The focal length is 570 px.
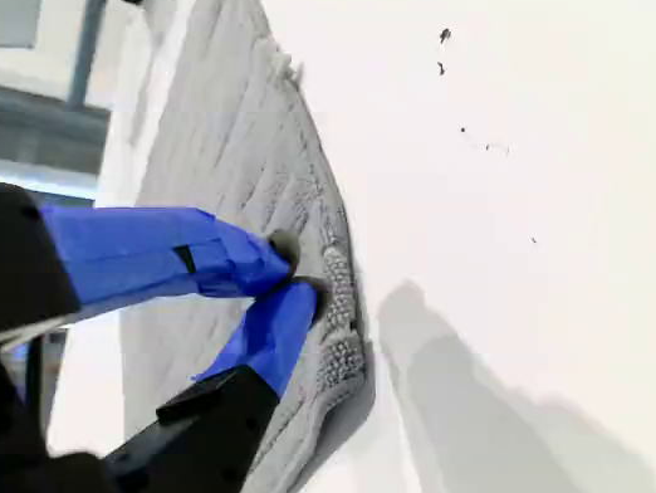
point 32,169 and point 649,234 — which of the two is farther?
point 32,169

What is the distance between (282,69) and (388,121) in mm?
87

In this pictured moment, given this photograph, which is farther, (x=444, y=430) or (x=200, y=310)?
(x=200, y=310)

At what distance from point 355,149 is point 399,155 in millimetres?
26

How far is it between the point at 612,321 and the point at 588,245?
0.59 inches

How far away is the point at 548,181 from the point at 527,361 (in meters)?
0.038

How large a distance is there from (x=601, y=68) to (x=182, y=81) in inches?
13.43

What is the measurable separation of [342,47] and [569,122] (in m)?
0.108

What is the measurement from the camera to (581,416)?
0.104 metres

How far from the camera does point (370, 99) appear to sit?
182 mm

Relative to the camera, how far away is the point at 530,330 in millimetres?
117

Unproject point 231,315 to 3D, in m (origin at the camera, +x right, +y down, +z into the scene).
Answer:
(-0.042, 0.030, 0.249)

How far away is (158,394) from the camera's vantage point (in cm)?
33.5

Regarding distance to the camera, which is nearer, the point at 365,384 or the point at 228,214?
the point at 365,384

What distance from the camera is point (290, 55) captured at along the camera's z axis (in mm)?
239

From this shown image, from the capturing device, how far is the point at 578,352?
0.107 metres

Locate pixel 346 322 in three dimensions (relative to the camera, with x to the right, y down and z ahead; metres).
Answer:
(0.005, 0.022, 0.167)

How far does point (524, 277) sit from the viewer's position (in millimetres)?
120

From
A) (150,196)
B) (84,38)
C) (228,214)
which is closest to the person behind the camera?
(228,214)

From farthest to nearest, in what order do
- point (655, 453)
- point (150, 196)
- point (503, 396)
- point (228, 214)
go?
point (150, 196), point (228, 214), point (503, 396), point (655, 453)

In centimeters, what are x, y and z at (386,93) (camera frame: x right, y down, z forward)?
(1.8, -4.7, 17.3)

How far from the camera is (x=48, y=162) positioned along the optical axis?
2595 mm

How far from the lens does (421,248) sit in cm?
15.0
